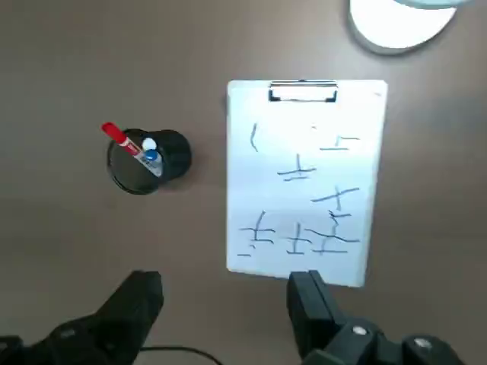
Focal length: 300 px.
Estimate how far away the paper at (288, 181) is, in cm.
45.3
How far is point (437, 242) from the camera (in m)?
0.423
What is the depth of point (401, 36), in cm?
35.2
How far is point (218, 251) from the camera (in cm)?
50.6
